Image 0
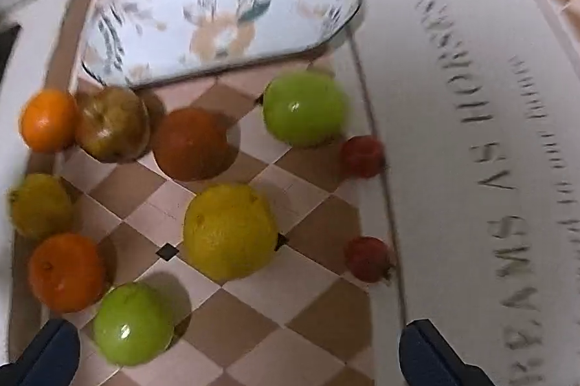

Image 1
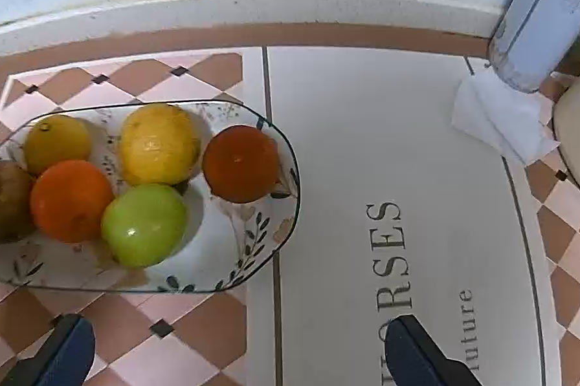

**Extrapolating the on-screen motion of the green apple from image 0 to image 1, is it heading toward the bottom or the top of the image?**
The bottom.

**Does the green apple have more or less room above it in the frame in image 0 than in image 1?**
Less.

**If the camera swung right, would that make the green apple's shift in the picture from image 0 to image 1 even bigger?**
Yes.

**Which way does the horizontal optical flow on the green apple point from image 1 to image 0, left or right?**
Right.

